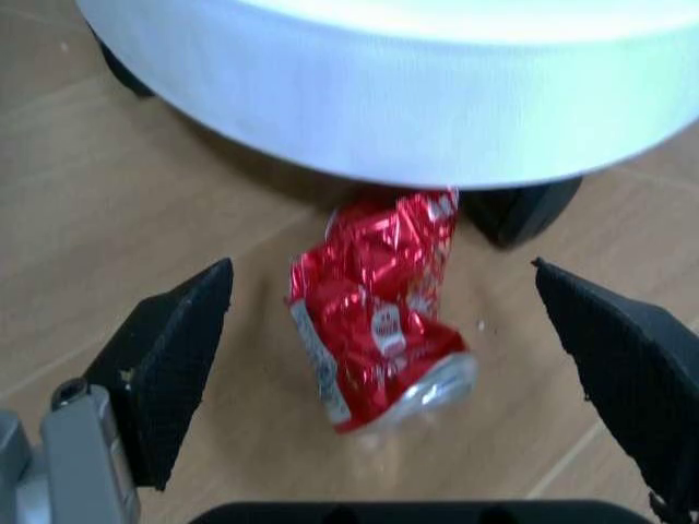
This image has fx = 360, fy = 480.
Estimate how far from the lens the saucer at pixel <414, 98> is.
11.3 centimeters
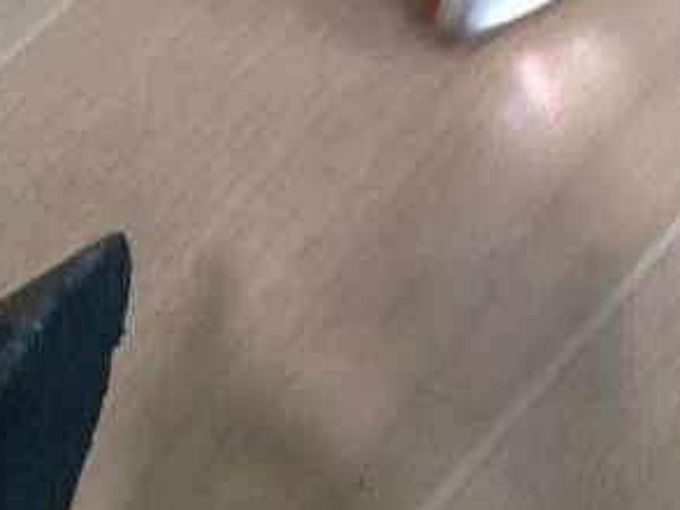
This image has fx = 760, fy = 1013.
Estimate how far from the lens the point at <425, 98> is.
18.5 centimeters
